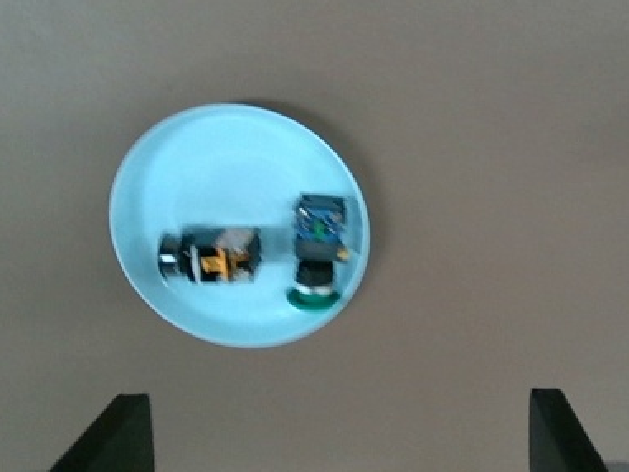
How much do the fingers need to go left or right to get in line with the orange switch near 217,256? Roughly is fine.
11 centimeters to the left
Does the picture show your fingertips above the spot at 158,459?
yes
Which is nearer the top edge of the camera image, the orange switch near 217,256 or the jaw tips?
the orange switch near 217,256
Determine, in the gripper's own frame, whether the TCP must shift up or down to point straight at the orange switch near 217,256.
down
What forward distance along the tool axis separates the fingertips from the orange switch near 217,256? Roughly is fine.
approx. 28 centimeters
